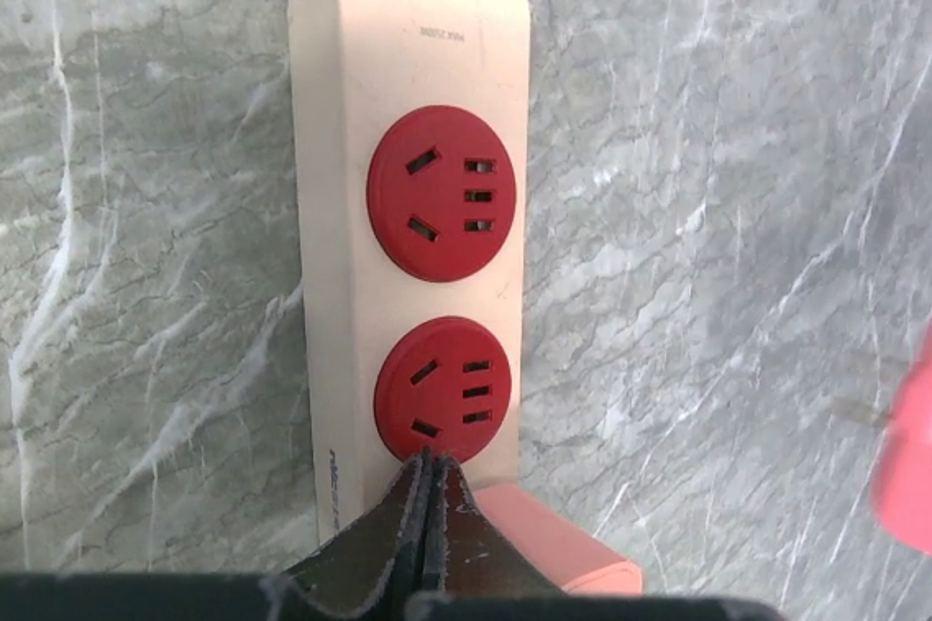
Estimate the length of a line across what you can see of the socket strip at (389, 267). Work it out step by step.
True size ≈ 5.2 cm
Edges: (302, 267), (522, 267)
Size in pixels = 522 - 302 = 220 px
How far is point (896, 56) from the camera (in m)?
0.275
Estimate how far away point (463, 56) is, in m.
0.132
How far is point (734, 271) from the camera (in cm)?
24.8
